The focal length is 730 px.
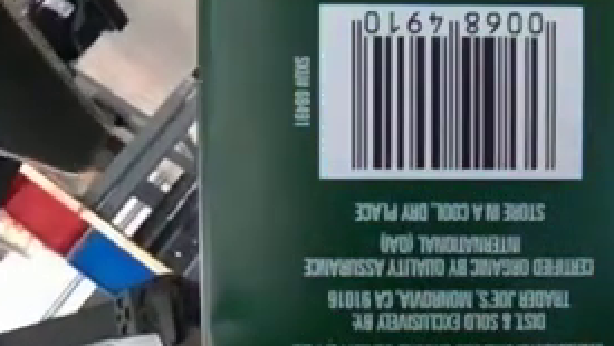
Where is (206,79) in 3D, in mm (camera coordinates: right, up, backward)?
(-11, 10, -83)

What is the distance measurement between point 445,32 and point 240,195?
0.029 meters

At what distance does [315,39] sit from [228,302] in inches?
1.20

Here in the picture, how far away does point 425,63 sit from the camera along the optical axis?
0.079m

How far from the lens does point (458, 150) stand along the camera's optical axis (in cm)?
7.8

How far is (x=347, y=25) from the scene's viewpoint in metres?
0.080

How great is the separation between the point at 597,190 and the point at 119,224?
145.63 inches

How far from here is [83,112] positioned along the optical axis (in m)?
0.145

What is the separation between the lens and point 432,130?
0.079 metres

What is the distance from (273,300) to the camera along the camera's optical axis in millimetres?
80

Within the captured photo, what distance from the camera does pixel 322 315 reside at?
0.080 m

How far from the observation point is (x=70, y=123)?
145mm

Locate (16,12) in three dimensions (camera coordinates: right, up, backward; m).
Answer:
(-0.058, 0.032, -0.155)

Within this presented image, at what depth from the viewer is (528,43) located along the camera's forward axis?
0.257 feet

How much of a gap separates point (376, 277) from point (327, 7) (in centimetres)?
3.0

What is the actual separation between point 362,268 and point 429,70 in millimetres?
23

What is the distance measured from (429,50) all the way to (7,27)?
0.341 ft

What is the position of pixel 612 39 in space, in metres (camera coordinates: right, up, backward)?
(0.033, 0.015, -0.078)
